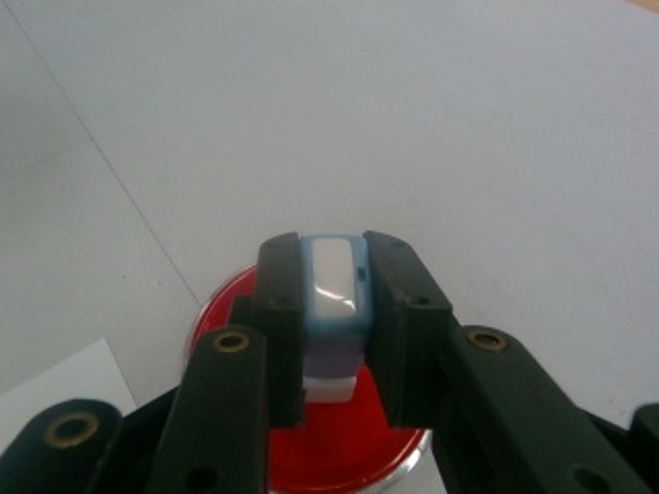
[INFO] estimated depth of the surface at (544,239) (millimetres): 180
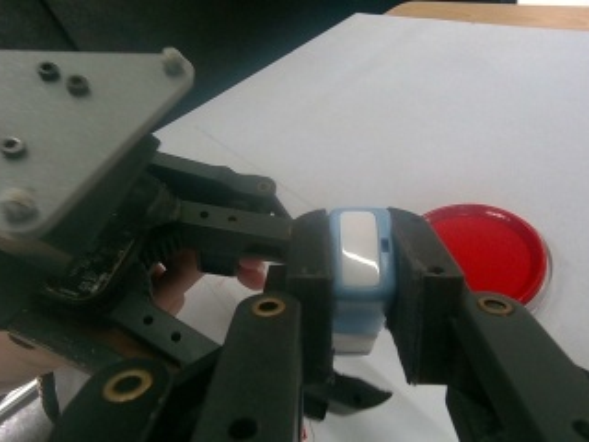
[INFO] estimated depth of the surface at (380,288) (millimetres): 85
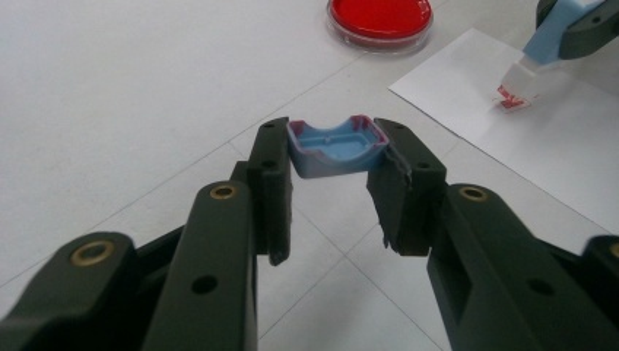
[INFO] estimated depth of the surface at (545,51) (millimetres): 161
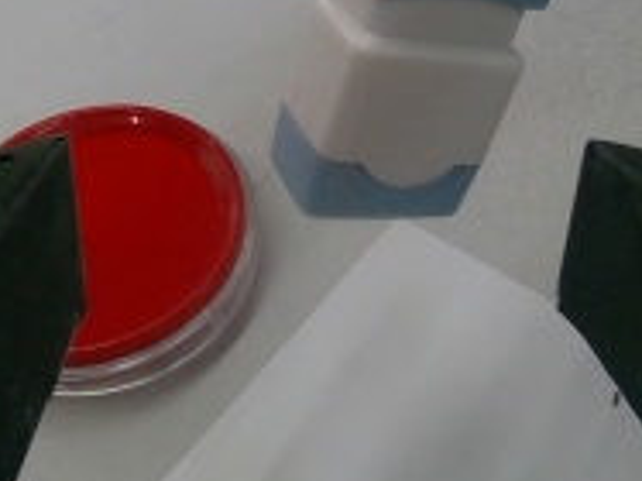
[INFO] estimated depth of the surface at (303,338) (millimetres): 174
